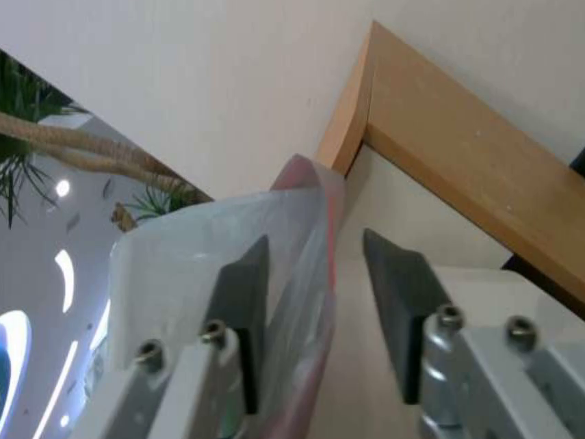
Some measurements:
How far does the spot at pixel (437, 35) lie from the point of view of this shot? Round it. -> 52 centimeters
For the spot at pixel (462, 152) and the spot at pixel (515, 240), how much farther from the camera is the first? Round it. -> 5 centimeters
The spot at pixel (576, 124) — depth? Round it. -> 52 centimeters
